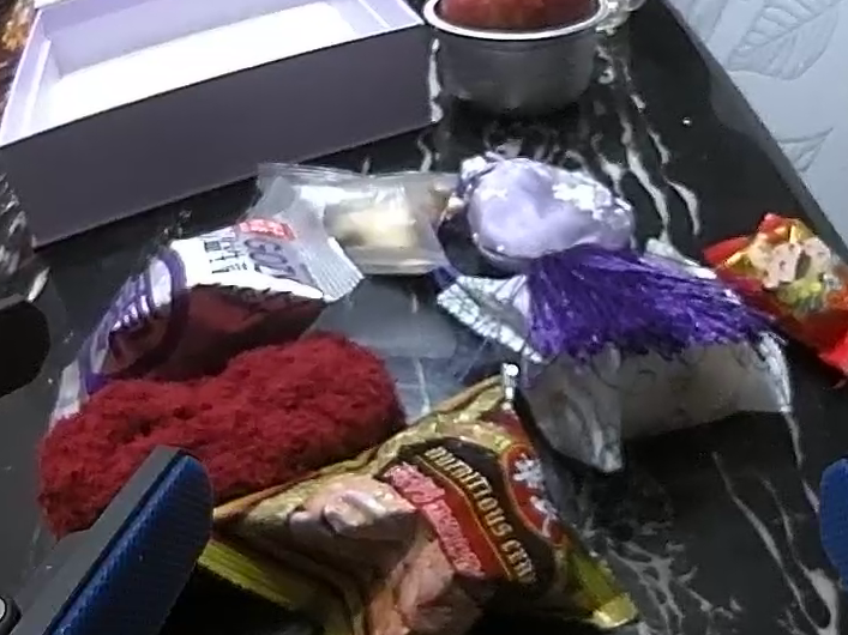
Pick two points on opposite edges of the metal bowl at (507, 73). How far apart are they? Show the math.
Real span ≈ 8.1 cm
Opposite edges: (438, 54), (595, 55)
Apparent span = √((595 - 438)² + (55 - 54)²) = 157 px
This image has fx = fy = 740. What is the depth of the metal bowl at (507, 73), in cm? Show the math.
Distance from the camera = focal length × real span / apparent span = 740 × 8.1 / 157 = 38.2 cm
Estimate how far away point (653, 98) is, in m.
0.412
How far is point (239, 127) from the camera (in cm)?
33.6
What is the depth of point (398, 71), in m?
0.362
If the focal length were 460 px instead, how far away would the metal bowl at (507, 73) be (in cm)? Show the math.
Distance from the camera = focal length × real span / apparent span = 460 × 8.1 / 157 = 23.7 cm
